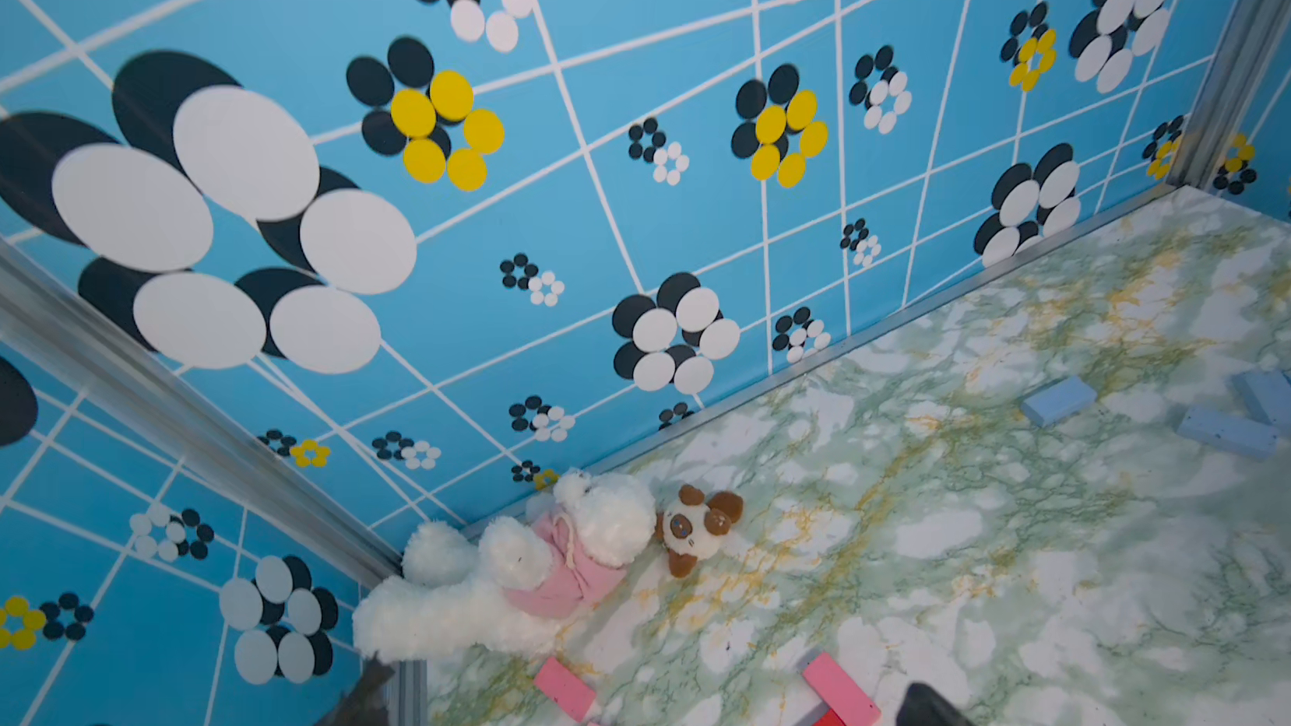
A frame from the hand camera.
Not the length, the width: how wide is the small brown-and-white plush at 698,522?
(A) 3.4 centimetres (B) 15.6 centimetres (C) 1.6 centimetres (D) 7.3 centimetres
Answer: D
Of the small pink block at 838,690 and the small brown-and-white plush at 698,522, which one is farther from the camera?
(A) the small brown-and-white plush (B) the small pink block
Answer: A
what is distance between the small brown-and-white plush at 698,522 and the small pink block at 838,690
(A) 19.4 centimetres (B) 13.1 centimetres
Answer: A
